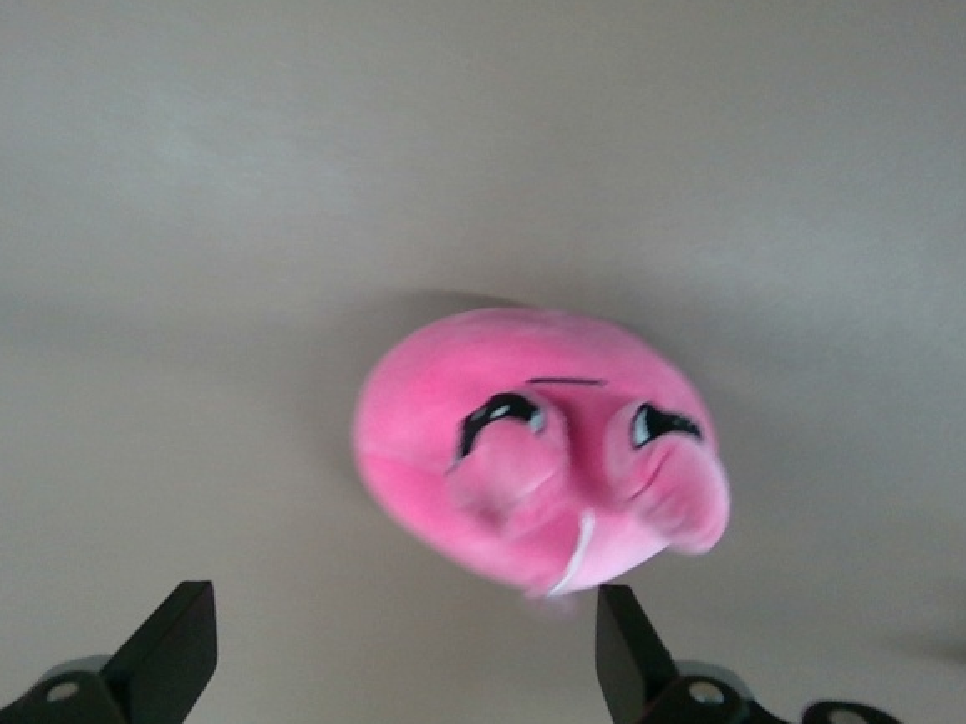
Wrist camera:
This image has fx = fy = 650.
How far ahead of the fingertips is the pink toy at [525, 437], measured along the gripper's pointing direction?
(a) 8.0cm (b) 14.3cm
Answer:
a
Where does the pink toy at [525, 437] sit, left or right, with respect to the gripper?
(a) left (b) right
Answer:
b
